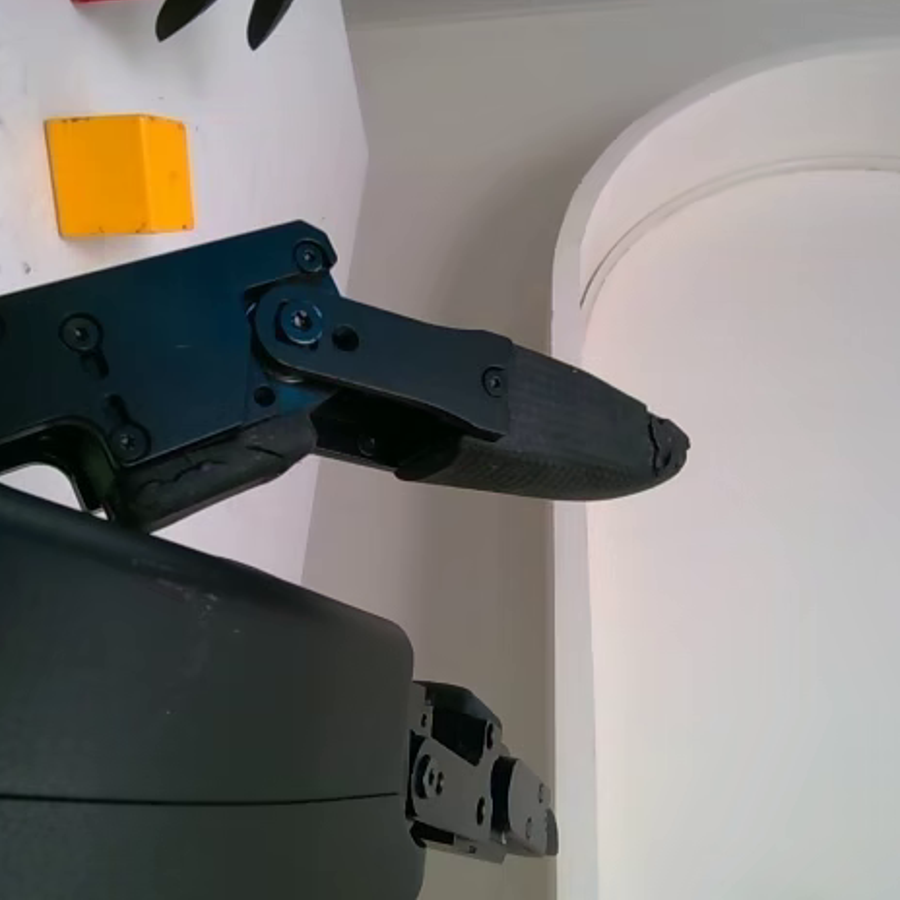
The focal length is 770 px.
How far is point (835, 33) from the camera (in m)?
0.79
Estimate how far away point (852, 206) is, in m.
0.70
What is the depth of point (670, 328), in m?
0.69
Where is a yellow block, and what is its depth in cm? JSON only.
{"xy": [119, 167], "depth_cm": 31.1}
